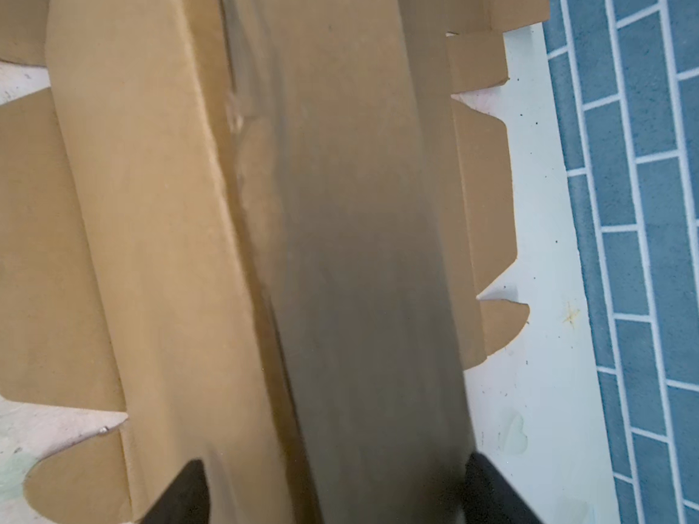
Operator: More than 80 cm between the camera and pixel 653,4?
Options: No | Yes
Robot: No
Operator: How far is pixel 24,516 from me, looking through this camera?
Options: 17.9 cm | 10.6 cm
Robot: 17.9 cm
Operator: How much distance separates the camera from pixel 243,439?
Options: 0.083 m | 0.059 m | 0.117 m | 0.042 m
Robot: 0.083 m
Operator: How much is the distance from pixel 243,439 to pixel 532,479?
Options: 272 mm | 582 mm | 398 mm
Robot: 398 mm
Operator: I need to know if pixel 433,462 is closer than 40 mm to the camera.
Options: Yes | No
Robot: No
